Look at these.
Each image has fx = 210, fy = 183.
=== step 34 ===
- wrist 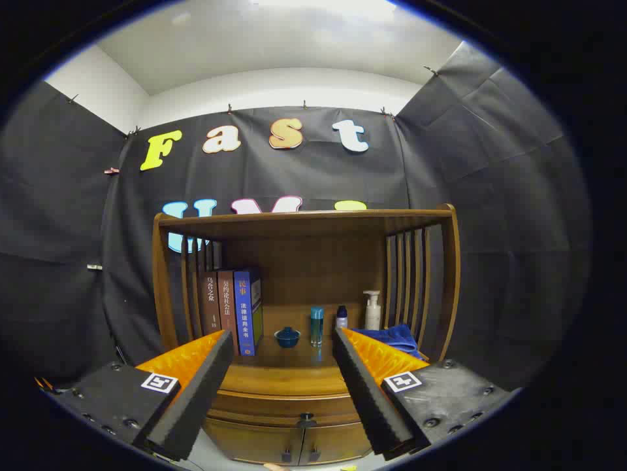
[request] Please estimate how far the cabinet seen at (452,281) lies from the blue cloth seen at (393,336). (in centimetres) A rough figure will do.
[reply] I'd say 21 centimetres.
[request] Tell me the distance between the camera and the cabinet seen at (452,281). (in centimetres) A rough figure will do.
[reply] Close to 35 centimetres.
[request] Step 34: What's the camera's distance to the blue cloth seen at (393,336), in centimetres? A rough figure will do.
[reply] Roughly 44 centimetres from the viewpoint.
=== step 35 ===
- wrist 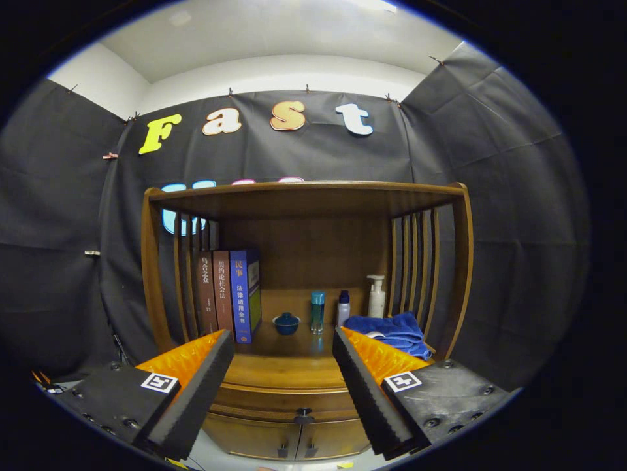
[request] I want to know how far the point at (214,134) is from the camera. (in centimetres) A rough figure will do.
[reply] Approximately 97 centimetres.
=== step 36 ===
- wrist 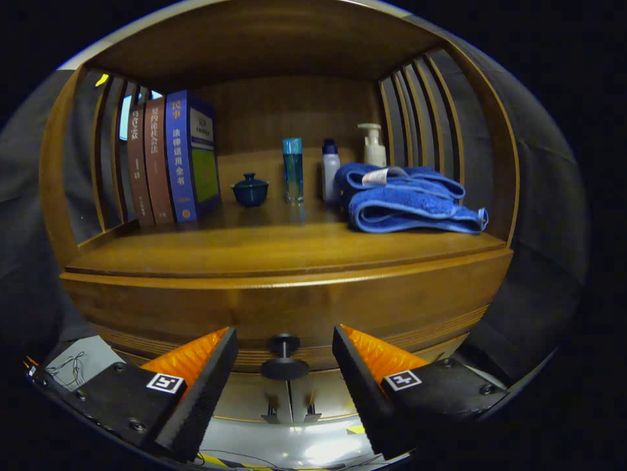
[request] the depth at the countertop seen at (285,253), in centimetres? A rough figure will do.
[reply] Maybe 18 centimetres.
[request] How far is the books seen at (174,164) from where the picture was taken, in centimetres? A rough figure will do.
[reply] Its depth is about 29 centimetres.
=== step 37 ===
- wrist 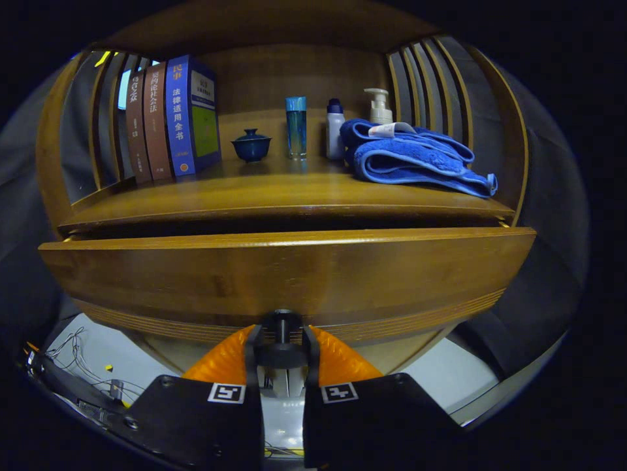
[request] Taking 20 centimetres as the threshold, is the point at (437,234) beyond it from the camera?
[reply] no
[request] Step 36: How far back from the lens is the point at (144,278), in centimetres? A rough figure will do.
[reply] 13 centimetres.
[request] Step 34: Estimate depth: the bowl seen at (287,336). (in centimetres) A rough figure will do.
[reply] Around 54 centimetres.
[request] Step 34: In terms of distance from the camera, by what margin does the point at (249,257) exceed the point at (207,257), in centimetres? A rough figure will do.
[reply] Around 12 centimetres, I think.
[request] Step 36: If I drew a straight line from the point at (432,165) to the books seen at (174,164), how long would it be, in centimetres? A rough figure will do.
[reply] I'd say 45 centimetres.
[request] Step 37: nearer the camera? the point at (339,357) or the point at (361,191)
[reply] The point at (339,357), by the look of it.
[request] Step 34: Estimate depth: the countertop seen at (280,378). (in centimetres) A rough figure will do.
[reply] That's 36 centimetres.
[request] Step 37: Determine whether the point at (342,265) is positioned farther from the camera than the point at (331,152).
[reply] no
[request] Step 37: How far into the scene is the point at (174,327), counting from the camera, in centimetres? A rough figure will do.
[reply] Looks like 13 centimetres.
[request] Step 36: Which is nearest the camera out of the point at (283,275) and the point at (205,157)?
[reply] the point at (283,275)
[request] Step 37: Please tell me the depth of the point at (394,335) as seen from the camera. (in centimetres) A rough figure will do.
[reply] Roughly 14 centimetres from the viewpoint.
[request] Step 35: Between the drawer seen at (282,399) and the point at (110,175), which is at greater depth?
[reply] The point at (110,175), it's more distant.
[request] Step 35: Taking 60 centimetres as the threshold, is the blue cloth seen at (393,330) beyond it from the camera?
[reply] no
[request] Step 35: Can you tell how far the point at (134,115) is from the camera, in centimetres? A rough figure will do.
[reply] About 94 centimetres.
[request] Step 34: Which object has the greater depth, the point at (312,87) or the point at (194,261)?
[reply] The point at (312,87) is more distant.
